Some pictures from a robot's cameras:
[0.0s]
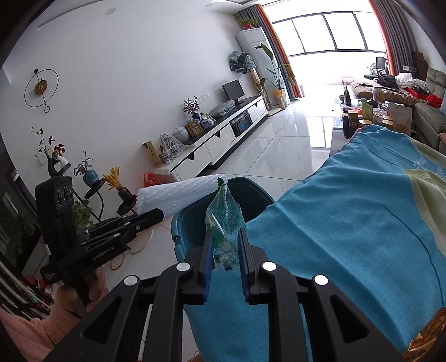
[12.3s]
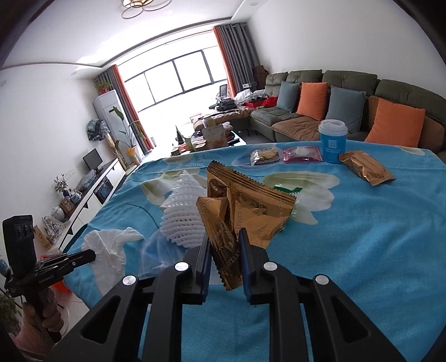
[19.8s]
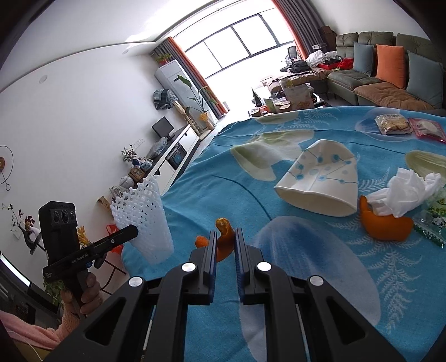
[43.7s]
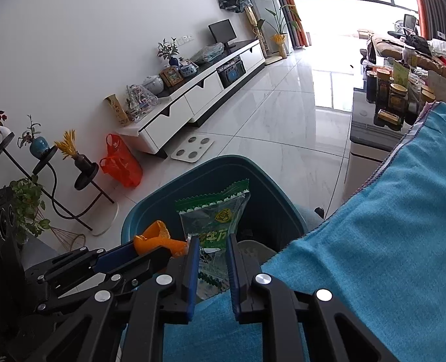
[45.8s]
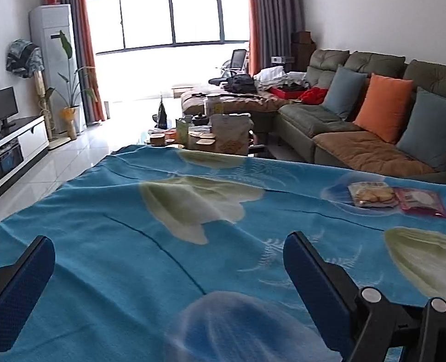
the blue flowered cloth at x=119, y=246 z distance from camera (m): 0.27
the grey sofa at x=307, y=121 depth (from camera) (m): 1.89
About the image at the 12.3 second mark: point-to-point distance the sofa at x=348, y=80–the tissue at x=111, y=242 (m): 1.88
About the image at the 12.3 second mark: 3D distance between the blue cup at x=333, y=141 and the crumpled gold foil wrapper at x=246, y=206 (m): 0.24
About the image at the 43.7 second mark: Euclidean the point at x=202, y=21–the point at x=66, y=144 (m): 2.01
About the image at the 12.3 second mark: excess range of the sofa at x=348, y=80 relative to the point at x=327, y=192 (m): 0.77
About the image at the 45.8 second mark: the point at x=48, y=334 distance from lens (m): 0.16
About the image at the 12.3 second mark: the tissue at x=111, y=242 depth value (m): 0.21
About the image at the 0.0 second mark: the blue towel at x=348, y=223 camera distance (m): 0.15
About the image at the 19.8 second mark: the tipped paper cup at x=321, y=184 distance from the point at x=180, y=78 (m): 3.55
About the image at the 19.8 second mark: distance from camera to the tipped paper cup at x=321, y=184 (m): 0.14
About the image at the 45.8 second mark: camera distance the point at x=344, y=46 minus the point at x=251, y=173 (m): 2.21
